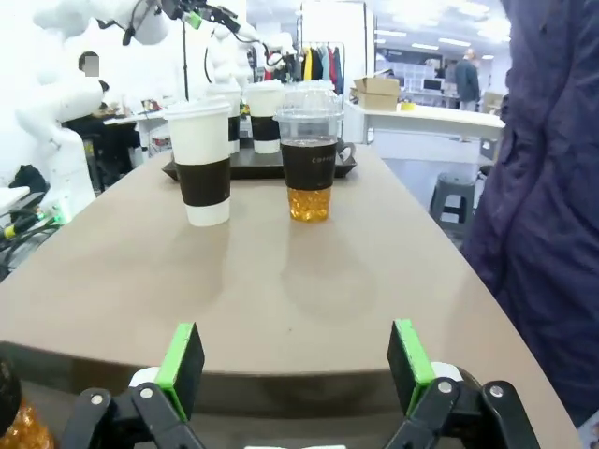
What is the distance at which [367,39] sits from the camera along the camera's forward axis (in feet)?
14.13

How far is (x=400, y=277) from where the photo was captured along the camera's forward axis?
13.53 inches

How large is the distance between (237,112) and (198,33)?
6.893ft

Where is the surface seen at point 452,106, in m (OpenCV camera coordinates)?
(2.780, -2.326, 5.464)

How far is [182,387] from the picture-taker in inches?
3.99

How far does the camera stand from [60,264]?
1.198 ft

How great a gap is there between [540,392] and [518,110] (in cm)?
30.4

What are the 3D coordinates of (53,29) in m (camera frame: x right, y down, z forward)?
(-0.714, -0.592, 0.659)

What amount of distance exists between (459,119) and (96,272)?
1.98 meters

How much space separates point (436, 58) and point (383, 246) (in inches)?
236.94

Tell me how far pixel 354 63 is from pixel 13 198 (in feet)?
15.28

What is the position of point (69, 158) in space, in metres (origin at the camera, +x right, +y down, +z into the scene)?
(-0.590, -0.192, 0.714)

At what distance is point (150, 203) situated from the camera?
21.37 inches

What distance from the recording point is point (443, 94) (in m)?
5.38

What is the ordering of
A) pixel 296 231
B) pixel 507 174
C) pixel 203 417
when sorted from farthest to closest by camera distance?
1. pixel 296 231
2. pixel 507 174
3. pixel 203 417

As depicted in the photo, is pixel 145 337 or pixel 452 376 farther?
pixel 145 337

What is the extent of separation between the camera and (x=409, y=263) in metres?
0.37

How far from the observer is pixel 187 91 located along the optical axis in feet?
8.16

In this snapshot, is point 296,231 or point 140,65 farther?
point 140,65

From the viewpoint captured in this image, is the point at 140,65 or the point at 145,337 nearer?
the point at 145,337

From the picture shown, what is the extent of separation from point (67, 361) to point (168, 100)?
261.2 centimetres

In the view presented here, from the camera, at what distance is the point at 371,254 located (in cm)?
38.8

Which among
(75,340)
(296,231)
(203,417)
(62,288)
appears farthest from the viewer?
(296,231)
